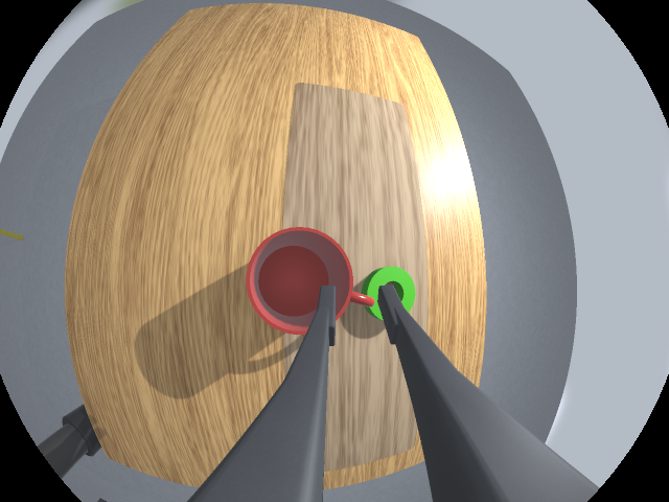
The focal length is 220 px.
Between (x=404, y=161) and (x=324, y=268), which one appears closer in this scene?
(x=324, y=268)

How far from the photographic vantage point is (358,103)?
0.314 metres

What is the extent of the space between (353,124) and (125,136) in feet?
1.237

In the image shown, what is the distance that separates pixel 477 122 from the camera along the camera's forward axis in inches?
65.21

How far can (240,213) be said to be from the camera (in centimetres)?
24.6

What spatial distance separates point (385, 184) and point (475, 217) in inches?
7.58

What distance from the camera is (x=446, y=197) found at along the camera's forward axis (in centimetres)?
33.1

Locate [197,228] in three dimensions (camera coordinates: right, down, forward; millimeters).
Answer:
(-165, -27, 230)

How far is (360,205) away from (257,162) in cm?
14.6

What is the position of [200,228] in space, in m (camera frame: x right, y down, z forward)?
(-0.161, -0.027, 0.231)

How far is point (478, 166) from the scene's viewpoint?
4.970 feet

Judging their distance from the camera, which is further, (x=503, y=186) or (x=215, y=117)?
(x=503, y=186)

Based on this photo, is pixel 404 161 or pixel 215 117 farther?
pixel 404 161

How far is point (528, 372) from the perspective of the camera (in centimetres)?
145.1

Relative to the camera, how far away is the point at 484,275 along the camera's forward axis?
334 millimetres

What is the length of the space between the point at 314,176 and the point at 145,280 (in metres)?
0.257

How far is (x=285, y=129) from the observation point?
0.275 meters
